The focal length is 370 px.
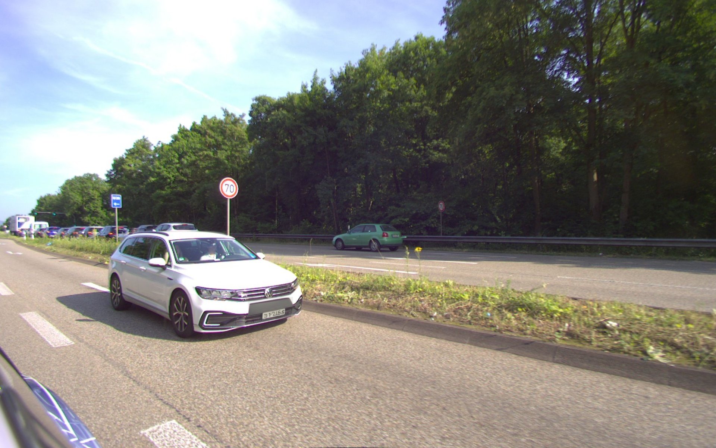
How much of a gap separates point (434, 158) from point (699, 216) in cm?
2022

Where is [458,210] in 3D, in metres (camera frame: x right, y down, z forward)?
(6.85, -0.75, 24.01)

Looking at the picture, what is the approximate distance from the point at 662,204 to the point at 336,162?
22.8 meters

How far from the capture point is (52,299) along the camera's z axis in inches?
326

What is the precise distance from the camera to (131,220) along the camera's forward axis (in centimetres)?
6783

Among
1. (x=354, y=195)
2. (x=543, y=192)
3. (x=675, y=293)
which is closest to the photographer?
(x=675, y=293)

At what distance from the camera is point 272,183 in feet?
107

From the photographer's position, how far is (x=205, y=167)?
148 feet

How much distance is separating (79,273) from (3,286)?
3207 mm

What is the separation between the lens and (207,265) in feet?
19.9

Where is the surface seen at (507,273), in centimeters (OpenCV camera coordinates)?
(398, 125, 955)

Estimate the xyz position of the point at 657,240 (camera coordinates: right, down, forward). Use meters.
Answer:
(11.46, 0.64, 13.99)

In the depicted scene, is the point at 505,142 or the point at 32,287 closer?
the point at 32,287

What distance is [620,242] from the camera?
48.8 feet

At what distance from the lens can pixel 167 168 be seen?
168ft

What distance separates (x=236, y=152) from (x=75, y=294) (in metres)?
35.9

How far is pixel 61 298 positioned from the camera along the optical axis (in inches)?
328

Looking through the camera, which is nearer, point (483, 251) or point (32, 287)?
point (32, 287)

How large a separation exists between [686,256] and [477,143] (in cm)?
1117

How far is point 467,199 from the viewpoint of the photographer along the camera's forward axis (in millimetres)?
24372

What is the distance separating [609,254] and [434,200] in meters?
11.9

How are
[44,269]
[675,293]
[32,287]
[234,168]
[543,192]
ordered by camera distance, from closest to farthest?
1. [675,293]
2. [32,287]
3. [44,269]
4. [543,192]
5. [234,168]

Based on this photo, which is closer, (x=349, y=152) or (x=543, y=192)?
(x=543, y=192)
